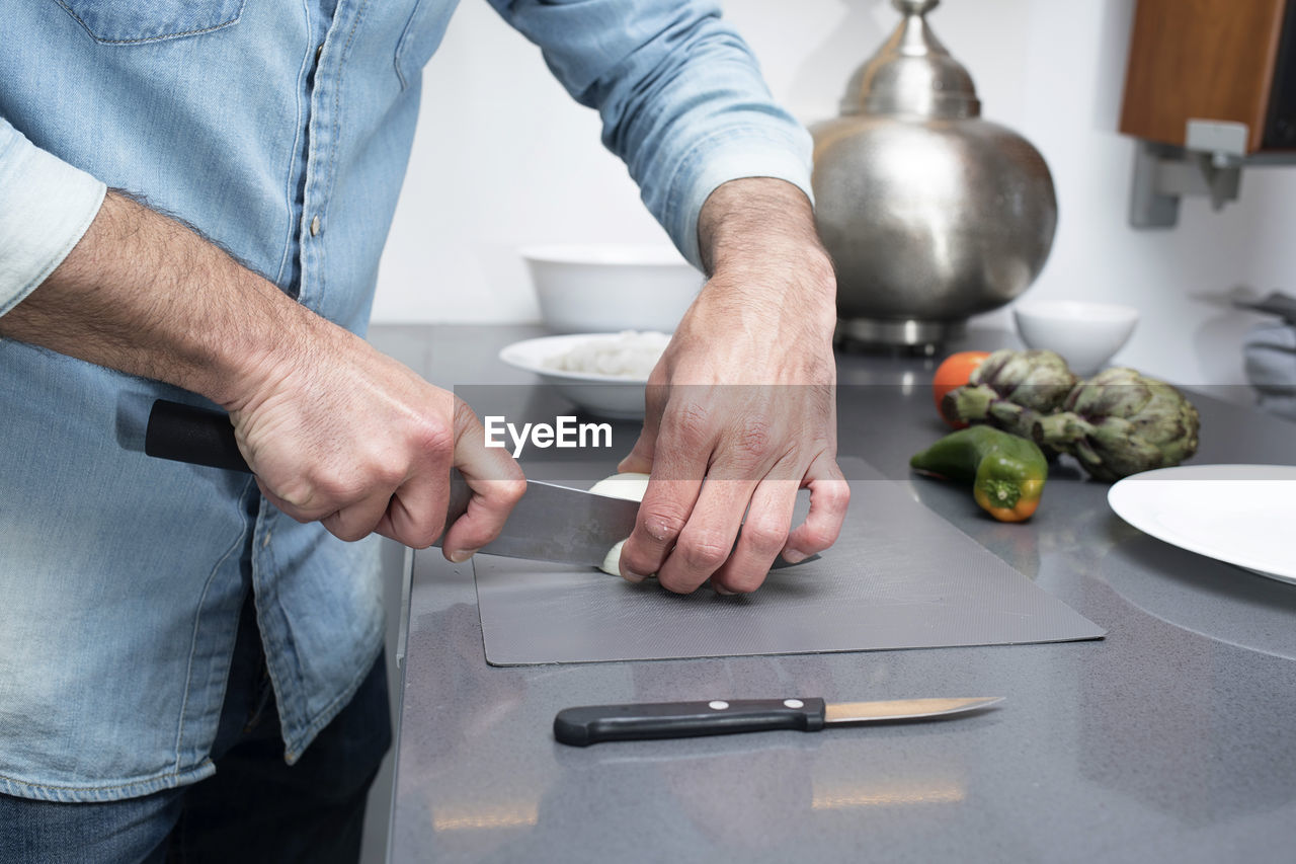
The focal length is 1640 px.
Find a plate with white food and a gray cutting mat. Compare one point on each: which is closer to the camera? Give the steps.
Plate with white food: pixel (593, 368), depth ≈ 122.3 cm
Gray cutting mat: pixel (791, 609), depth ≈ 88.7 cm
Comparison: 88.7 < 122.3
Closer to the camera: gray cutting mat
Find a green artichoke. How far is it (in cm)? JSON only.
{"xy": [1121, 424], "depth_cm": 108.6}
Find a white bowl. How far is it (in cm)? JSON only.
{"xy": [611, 287], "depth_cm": 145.3}
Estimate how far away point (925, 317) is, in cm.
146.0
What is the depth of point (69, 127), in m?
0.872
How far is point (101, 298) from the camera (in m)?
0.800
